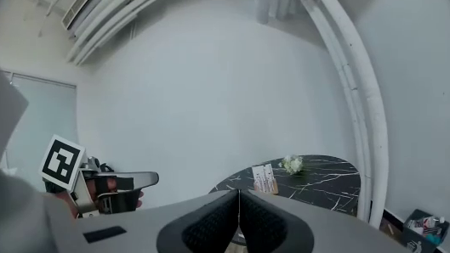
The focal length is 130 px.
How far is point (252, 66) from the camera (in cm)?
104.6
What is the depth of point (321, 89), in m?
0.97
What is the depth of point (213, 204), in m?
0.09
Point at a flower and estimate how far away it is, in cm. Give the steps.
Position in the image: (292, 163)
Edges: (281, 165), (303, 165)
Apparent span = 303 - 281 = 22 px
Real span ≈ 11.6 cm
Depth = focal length · real span / apparent span = 130 · 11.6 / 22 = 68.5 cm
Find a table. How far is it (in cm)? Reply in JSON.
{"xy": [330, 179], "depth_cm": 46.5}
